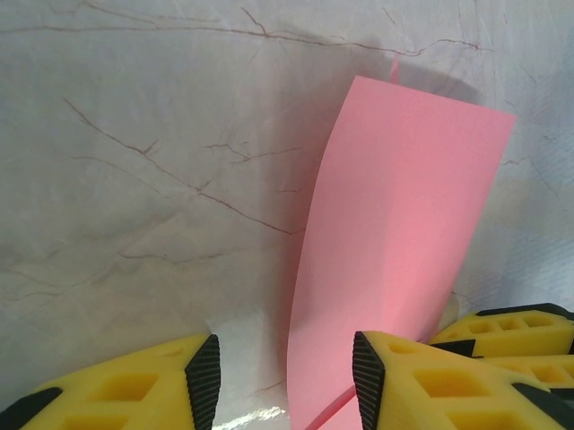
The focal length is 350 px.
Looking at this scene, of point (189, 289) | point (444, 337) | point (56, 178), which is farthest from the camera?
point (444, 337)

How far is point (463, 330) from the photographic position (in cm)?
16.5

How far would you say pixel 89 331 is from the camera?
74mm

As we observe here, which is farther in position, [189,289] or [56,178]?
[189,289]

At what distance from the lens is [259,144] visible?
88 mm

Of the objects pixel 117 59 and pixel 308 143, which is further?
pixel 308 143

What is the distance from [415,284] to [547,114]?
0.13 m

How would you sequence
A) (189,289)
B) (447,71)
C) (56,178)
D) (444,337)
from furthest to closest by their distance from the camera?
(444,337) → (447,71) → (189,289) → (56,178)

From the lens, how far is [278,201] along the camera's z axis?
0.10 m

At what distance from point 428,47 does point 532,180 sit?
0.12m

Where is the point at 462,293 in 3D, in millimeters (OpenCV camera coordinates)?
(90, 38, 174)

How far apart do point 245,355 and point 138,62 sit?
79 mm

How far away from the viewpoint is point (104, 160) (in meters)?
0.07

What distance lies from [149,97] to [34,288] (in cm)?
4.3

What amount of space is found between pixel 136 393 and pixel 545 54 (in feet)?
0.71

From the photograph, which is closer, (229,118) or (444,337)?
(229,118)

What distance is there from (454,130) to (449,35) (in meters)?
0.03

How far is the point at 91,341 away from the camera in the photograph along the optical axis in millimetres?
74

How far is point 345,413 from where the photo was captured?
5.37 inches

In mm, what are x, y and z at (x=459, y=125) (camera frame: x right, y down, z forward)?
(69, -35, 136)

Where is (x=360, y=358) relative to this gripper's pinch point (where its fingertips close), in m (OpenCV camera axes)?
(0.019, 0.000, -0.006)

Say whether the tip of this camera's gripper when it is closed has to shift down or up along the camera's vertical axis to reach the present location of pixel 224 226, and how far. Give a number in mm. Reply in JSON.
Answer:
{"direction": "up", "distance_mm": 33}

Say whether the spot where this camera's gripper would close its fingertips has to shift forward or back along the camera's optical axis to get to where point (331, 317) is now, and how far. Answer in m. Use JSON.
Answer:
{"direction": "forward", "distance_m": 0.024}

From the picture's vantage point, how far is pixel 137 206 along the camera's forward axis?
0.07 metres

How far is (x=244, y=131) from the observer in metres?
0.08

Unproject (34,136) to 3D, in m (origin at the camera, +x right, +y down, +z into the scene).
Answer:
(-0.043, -0.014, 0.061)

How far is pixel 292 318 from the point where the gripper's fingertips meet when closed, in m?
0.01
